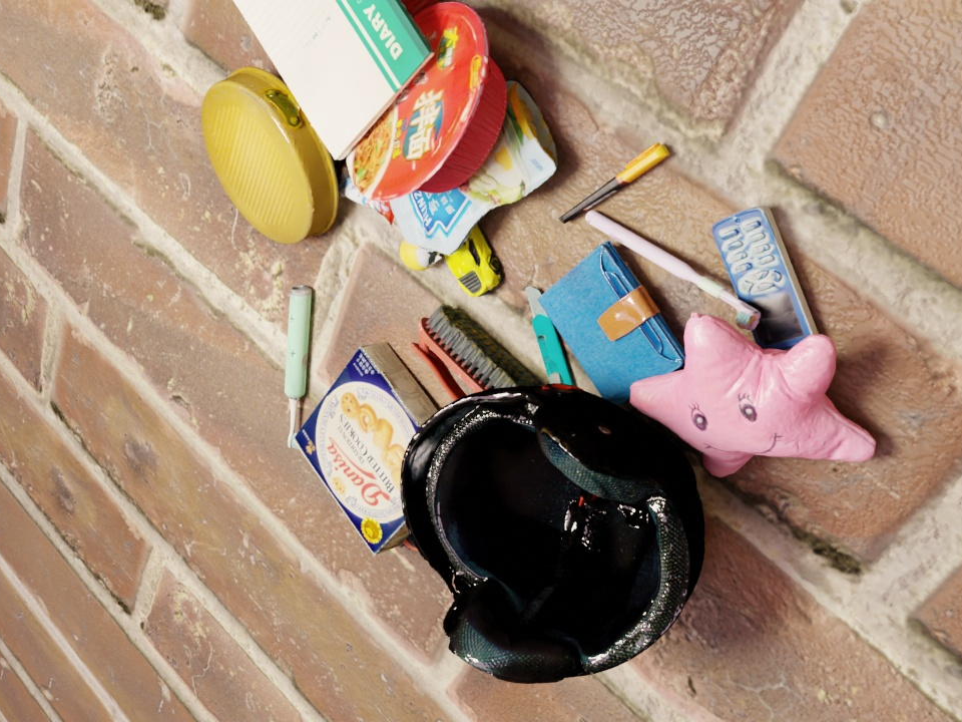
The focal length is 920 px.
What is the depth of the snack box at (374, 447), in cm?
106.4
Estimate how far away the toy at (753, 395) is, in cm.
76.1
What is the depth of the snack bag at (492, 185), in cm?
88.7
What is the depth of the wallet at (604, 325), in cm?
84.8
